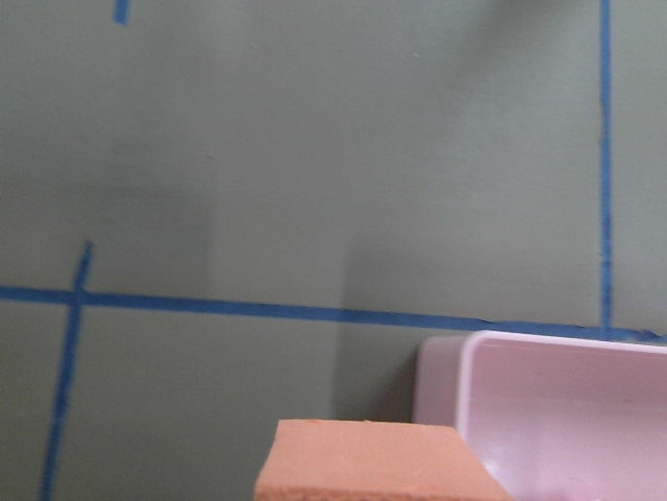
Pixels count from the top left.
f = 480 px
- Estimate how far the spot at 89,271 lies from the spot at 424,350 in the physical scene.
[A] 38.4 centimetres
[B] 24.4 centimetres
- B
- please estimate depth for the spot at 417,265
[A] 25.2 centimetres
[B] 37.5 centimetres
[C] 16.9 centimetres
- B
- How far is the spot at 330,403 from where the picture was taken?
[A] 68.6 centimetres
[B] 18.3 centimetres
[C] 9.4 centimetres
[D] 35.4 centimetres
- D
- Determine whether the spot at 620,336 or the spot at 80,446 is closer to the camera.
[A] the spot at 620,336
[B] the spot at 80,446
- B
